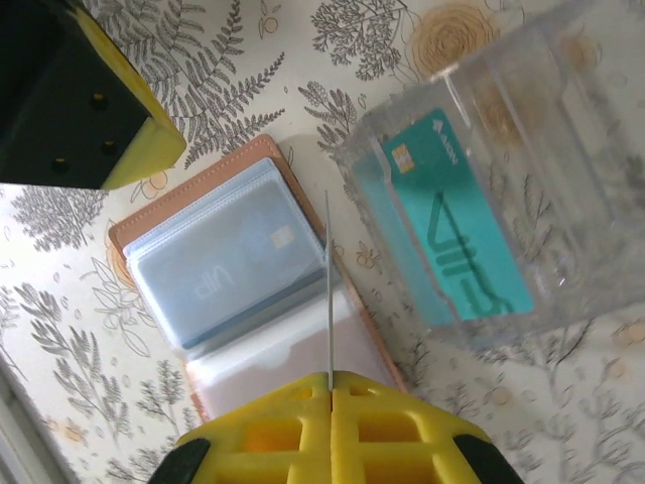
Input: Hey, can you tell me if the card holder at (236, 259) is wider than 60 mm? True or false?
Output: true
Input: The card holder at (236, 259) is where the teal credit card has to end up. Which way does it move, left or right?
Output: left
